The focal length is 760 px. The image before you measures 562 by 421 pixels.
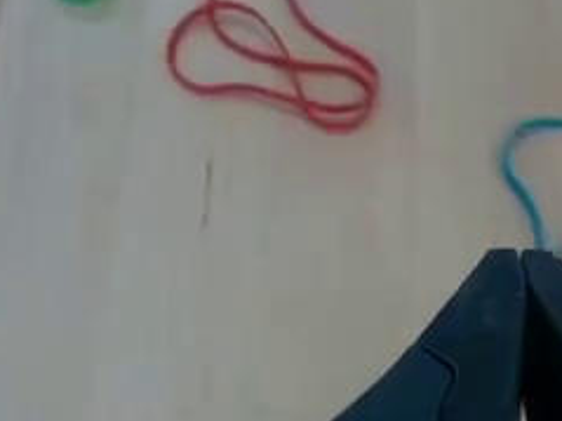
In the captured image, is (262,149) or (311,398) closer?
(311,398)

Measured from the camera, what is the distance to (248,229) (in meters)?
0.24

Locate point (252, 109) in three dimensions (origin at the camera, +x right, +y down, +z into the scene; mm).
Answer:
(-8, -34, 256)

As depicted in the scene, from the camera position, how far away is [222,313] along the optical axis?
0.23 meters

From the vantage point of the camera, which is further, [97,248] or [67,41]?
[67,41]

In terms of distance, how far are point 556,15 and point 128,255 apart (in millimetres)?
168

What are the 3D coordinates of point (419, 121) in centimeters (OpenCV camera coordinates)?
(4.7, -3.0, 25.1)

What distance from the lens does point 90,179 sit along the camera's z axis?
0.825 feet

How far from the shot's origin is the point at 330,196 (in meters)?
0.24

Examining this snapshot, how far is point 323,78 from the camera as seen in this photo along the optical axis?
25.8 centimetres

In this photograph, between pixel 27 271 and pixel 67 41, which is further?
pixel 67 41

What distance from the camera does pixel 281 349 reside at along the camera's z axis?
0.756 ft

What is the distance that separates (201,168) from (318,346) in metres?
0.07

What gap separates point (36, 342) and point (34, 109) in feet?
0.24

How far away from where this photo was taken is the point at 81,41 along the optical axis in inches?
10.54

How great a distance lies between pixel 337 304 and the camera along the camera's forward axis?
23.4cm

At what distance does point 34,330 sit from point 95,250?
27 millimetres

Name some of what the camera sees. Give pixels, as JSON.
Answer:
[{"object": "twisted red band", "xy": [271, 43]}]
